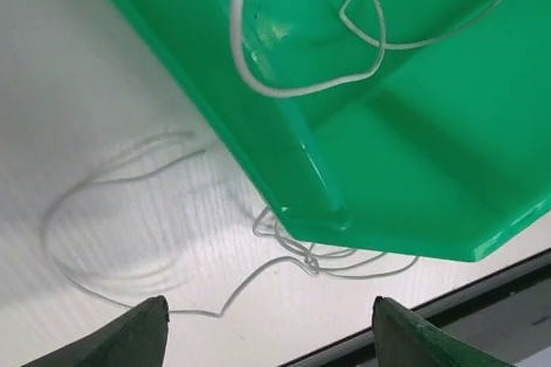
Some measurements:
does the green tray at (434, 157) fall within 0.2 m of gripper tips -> Yes
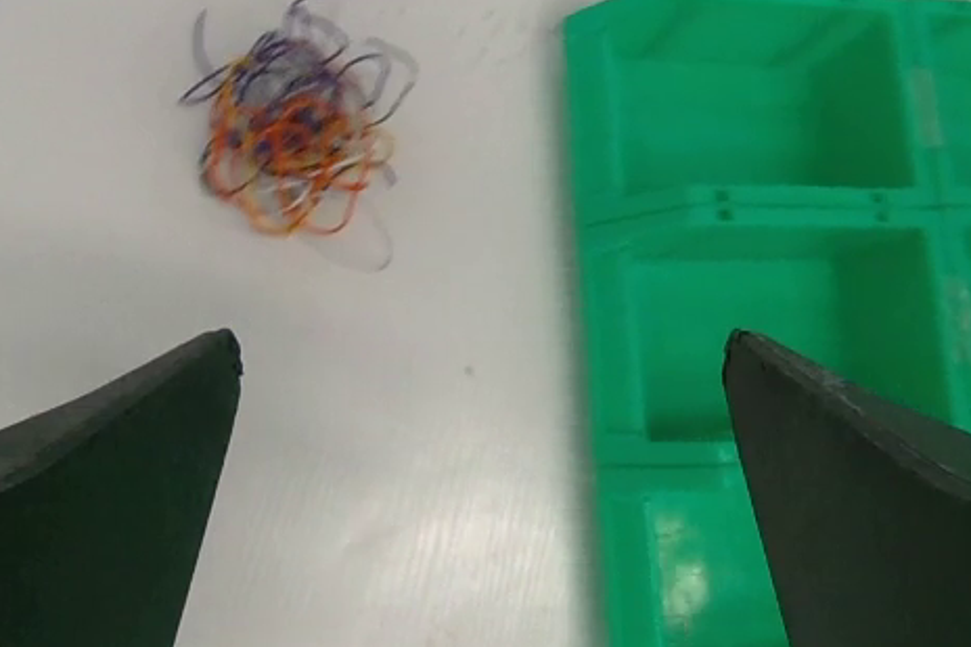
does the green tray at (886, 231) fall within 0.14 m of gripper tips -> No
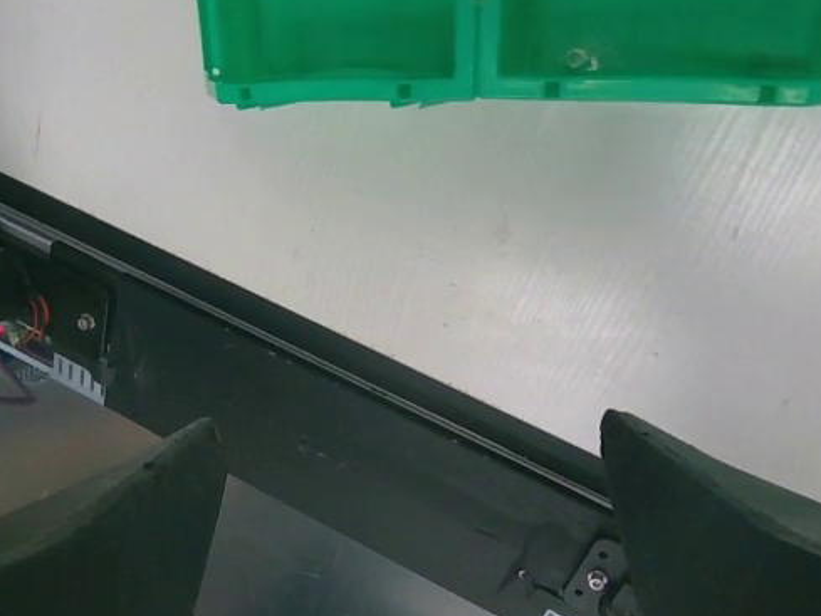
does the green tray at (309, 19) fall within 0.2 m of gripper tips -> No
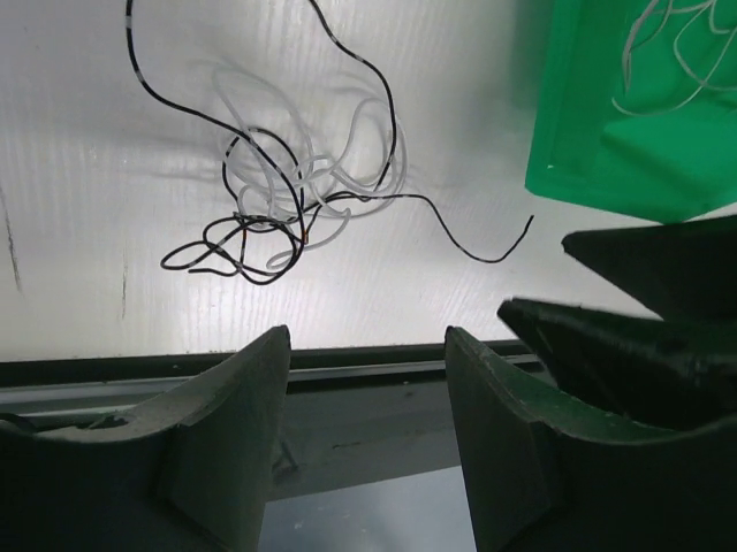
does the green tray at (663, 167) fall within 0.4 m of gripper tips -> Yes
